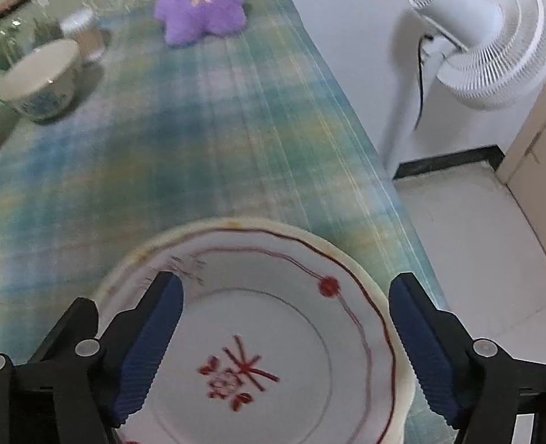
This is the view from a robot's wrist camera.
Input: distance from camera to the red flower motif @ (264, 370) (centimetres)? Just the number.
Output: 19.7
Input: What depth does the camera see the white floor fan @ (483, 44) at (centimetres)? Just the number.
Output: 45.3
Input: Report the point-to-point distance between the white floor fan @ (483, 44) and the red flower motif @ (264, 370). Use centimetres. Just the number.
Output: 59.1
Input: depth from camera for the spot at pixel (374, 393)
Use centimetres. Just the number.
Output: 16.3
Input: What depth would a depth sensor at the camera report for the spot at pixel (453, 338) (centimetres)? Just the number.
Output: 7.9
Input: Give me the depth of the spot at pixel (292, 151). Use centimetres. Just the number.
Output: 31.7
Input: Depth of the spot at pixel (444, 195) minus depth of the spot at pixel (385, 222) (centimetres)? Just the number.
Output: 86.5
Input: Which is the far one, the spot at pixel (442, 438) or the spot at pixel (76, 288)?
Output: spot at pixel (76, 288)
